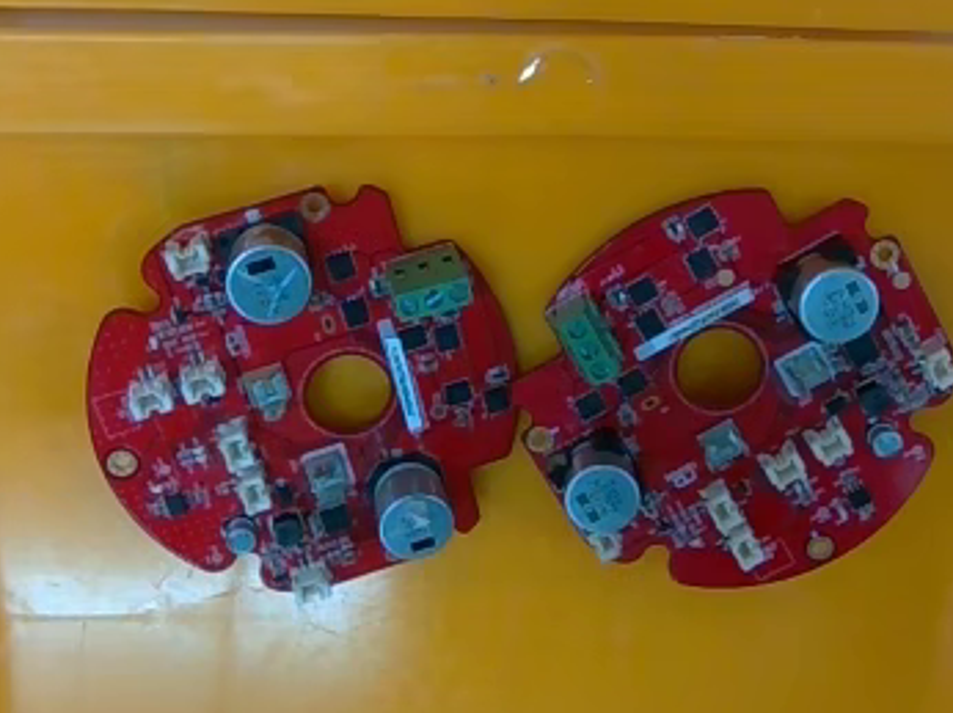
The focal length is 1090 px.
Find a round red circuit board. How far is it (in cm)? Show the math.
Location: (844, 337)
Edge pixels: (548, 484), (923, 296)
Size in the image = √((923 - 548)² + (484 - 296)²) = 419 px
Physical size ≈ 9.0 cm
Distance from the camera = focal length · physical size / size in the image = 1090 · 9.0 / 419 = 23.4 cm
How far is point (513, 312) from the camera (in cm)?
23.7
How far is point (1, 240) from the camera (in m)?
0.226
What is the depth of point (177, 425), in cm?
22.8
